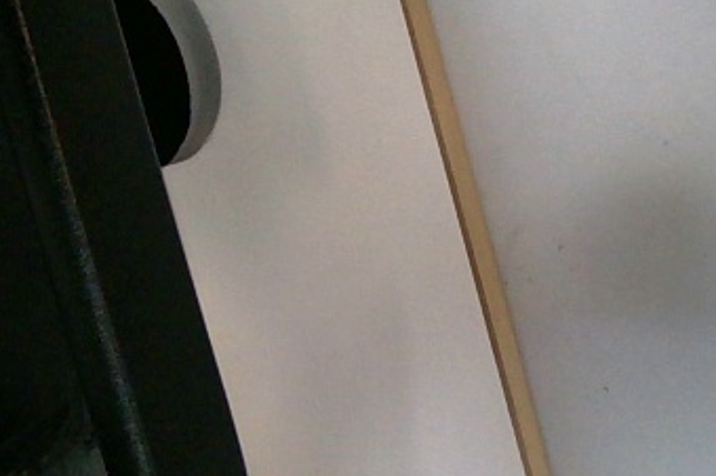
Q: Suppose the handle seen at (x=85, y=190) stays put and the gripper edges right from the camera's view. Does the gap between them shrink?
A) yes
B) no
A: B
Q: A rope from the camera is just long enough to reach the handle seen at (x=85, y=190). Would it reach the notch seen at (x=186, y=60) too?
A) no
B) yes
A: A
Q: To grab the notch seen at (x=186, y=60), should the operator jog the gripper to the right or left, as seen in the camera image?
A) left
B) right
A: A
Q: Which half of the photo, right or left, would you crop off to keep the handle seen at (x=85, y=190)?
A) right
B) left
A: A
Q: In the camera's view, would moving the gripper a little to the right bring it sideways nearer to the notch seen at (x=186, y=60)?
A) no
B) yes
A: A
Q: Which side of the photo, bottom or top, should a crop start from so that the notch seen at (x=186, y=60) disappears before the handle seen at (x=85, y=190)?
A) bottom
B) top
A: B
